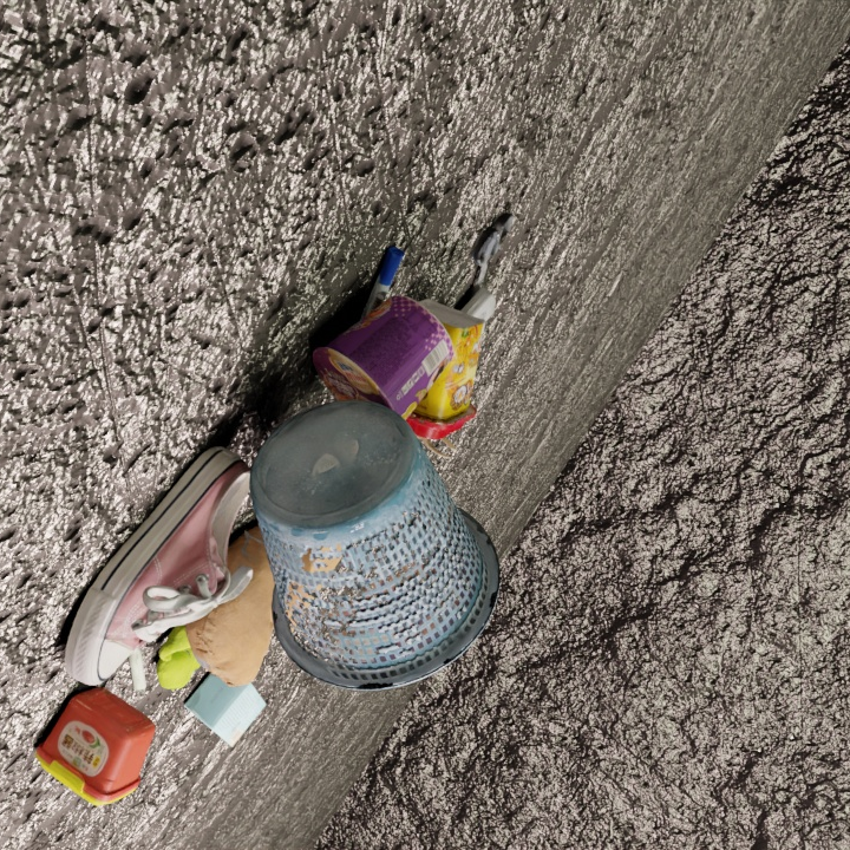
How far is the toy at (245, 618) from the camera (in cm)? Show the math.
Edges: (260, 529), (193, 653)
Actual span ≈ 15.3 cm
Apparent span = sqrt((260 - 193)^2 + (653 - 529)^2) = 141 px
Focal length ≈ 1080 px
Depth = focal length * actual span / apparent span = 1080 * 15.3 / 141 = 117.2 cm
